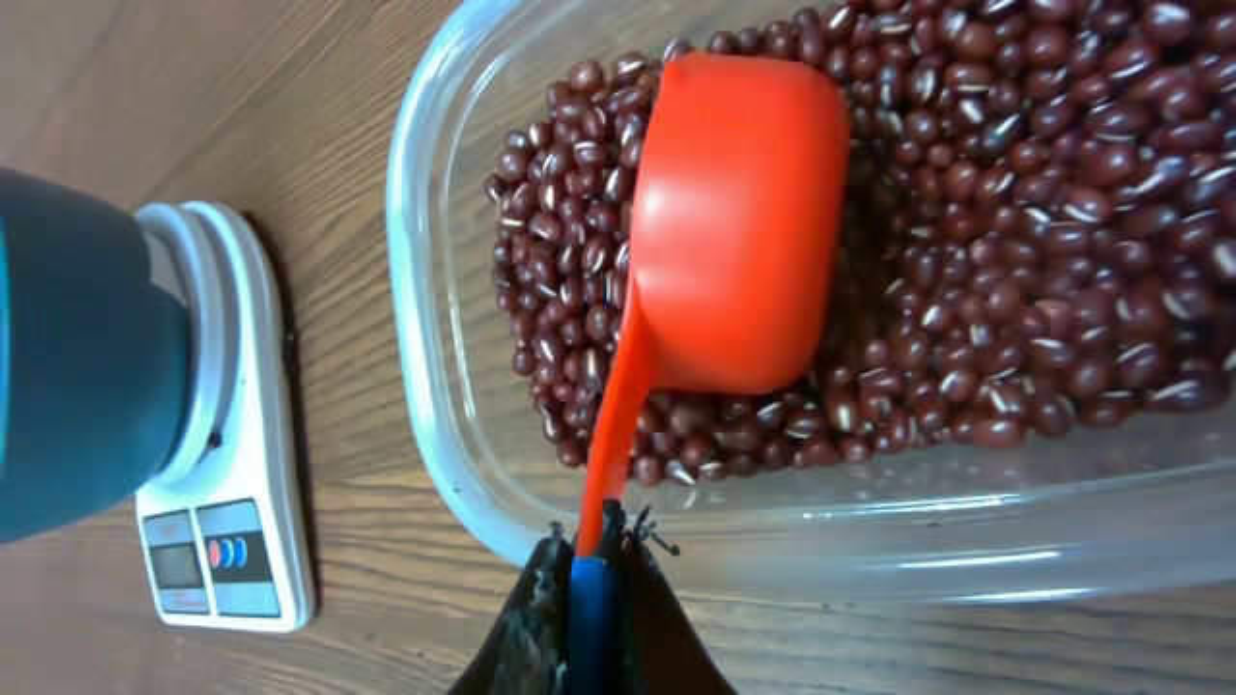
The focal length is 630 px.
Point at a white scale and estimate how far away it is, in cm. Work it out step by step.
Location: (221, 522)
Endpoints: (185, 206), (234, 628)
Size in pixels = √((234 - 185)² + (628 - 206)²) = 425 px
Actual size ≈ 20.9 cm
Distance = focal length × actual size / size in pixels = 630 × 20.9 / 425 = 31.0 cm
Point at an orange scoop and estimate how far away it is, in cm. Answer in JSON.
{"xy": [736, 213], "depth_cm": 9.6}
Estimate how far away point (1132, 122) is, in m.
0.099
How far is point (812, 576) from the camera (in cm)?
15.0
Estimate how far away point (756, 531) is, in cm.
16.1
